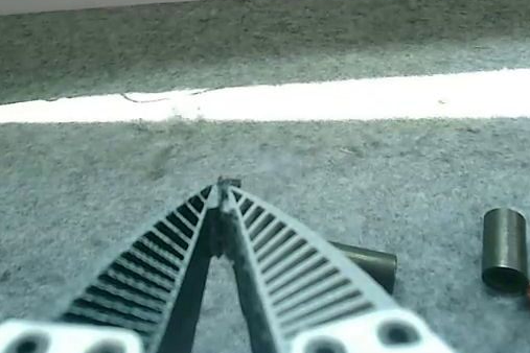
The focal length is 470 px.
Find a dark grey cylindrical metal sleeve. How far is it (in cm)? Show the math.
Location: (504, 232)
Edge pixels: (505, 208), (505, 292)
Span in the image = 292 - 208 = 84 px
True span ≈ 3.8 cm
Depth = focal length · true span / span in the image = 470 · 3.8 / 84 = 21.3 cm
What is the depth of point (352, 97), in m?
0.32
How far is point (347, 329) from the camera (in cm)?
7.5
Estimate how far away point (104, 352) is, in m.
0.07
